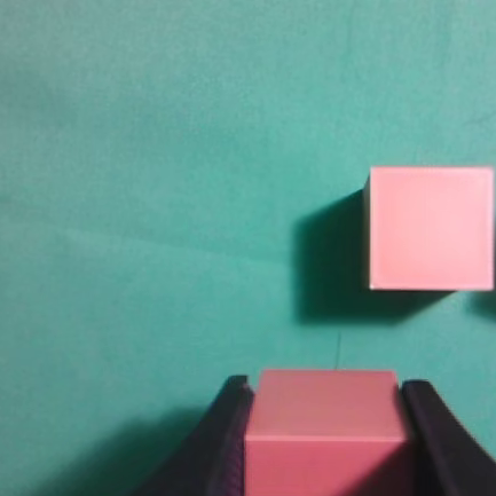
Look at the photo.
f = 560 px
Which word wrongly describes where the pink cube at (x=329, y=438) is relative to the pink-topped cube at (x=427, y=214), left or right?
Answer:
Right
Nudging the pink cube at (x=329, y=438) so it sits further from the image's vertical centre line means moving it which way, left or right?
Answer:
Right
